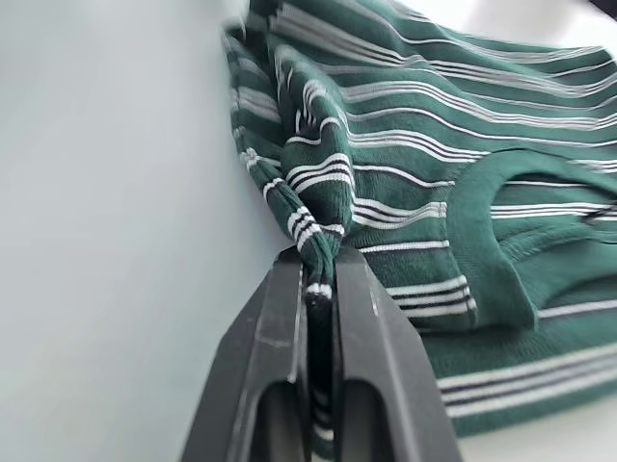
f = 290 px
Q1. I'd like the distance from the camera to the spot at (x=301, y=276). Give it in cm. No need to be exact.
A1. Somewhere near 7 centimetres.

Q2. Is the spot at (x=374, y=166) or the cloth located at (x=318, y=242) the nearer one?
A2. The cloth located at (x=318, y=242) is nearer.

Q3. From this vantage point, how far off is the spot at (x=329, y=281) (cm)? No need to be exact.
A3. Looks like 7 centimetres.

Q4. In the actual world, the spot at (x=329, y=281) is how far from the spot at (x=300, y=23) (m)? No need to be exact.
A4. About 0.15 metres apart.

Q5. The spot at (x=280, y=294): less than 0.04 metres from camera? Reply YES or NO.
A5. NO

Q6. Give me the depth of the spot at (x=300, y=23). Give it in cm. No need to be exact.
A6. Its depth is about 15 centimetres.

